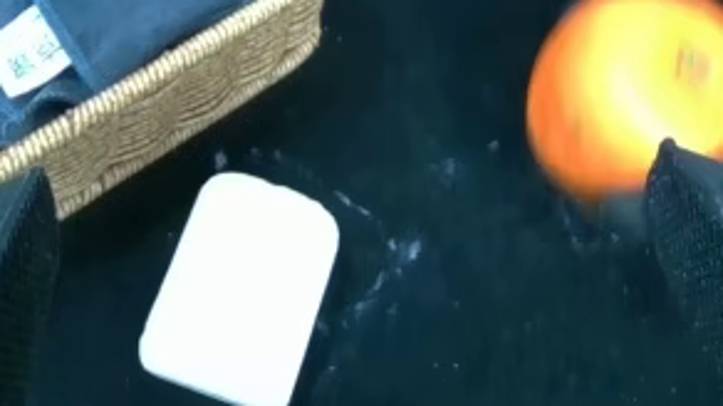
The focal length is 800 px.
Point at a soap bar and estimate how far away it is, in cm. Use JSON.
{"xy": [229, 332], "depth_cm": 29.7}
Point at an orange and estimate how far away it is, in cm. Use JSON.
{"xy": [645, 73], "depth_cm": 24.8}
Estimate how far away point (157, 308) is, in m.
0.30
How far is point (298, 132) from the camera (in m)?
0.36
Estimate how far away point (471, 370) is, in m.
0.33
